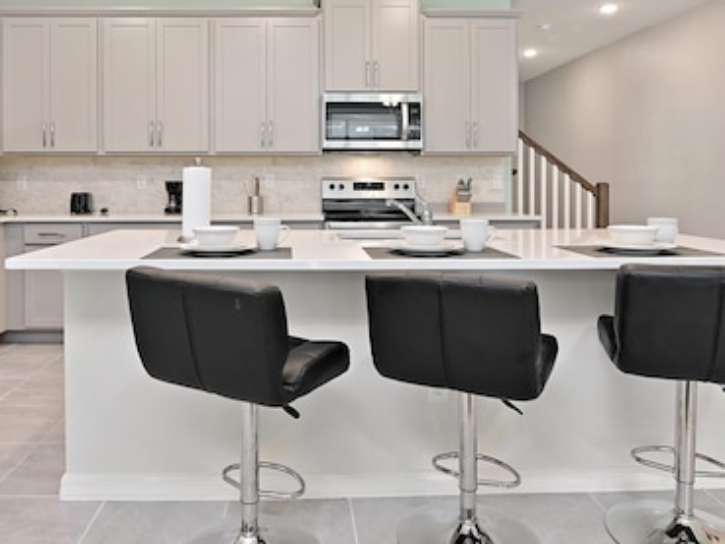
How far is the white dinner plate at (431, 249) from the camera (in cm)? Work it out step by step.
Edges: (391, 250), (463, 248)
Physical size ≈ 24.5 cm
Apparent size = sqrt((463 - 391)^2 + (250 - 248)^2) = 72 px
Focal length ≈ 610 px
Distance = focal length * physical size / apparent size = 610 * 24.5 / 72 = 207.6 cm
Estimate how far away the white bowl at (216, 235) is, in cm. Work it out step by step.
Edges: (193, 234), (238, 234)
Physical size ≈ 15.2 cm
Apparent size = 238 - 193 = 45 px
Distance = focal length * physical size / apparent size = 610 * 15.2 / 45 = 206.0 cm
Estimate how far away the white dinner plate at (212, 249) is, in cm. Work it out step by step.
Edges: (179, 250), (254, 250)
Physical size ≈ 25.6 cm
Apparent size = 254 - 179 = 75 px
Distance = focal length * physical size / apparent size = 610 * 25.6 / 75 = 208.2 cm
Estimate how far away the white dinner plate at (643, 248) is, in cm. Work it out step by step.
Edges: (599, 249), (675, 249)
Physical size ≈ 26.1 cm
Apparent size = 675 - 599 = 76 px
Distance = focal length * physical size / apparent size = 610 * 26.1 / 76 = 209.5 cm
